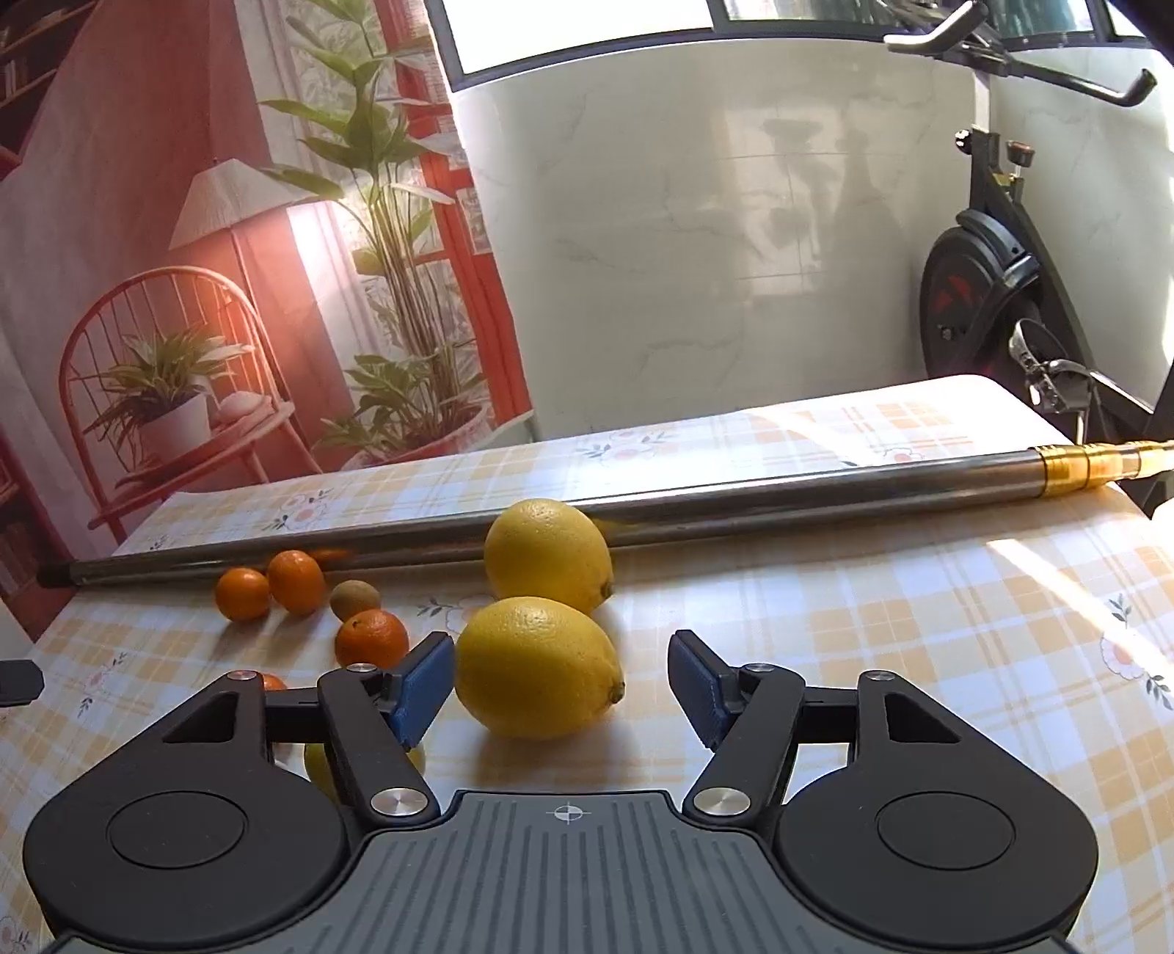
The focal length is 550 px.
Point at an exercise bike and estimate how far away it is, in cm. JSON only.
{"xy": [996, 312], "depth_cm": 69.2}
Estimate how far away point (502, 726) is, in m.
0.189
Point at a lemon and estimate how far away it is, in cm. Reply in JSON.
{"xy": [536, 664], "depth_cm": 18.2}
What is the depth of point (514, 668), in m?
0.183
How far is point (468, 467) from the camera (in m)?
0.432
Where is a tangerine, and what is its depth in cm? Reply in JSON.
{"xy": [295, 574], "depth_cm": 29.7}
